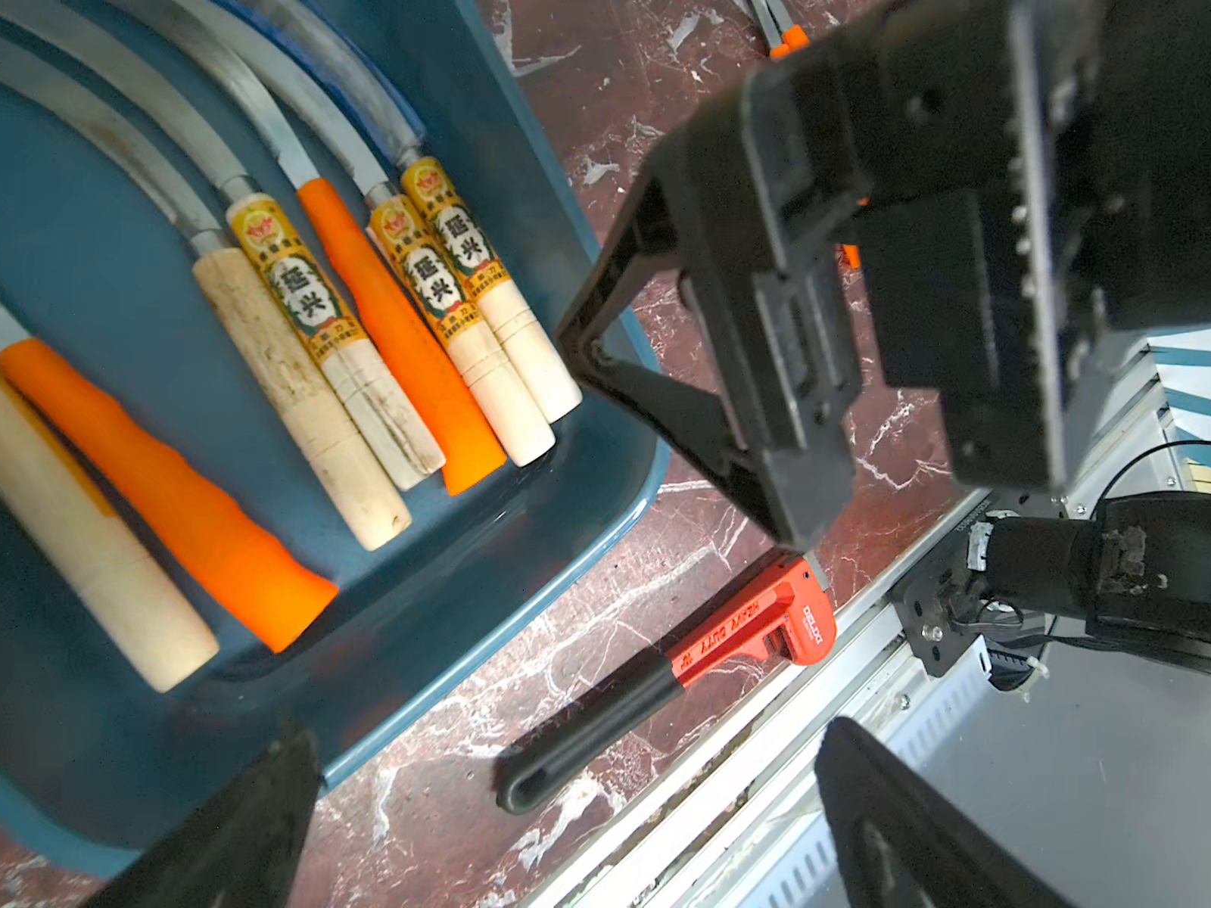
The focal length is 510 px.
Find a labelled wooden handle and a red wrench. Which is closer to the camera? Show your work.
Labelled wooden handle: pixel (14, 449), depth ≈ 17.8 cm
Red wrench: pixel (776, 619), depth ≈ 29.8 cm
Compare the depths: 17.8 < 29.8
Closer: labelled wooden handle
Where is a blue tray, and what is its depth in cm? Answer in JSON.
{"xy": [89, 761], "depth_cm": 16.1}
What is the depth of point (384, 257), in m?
0.238
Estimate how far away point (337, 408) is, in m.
0.214
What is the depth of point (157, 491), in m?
0.197
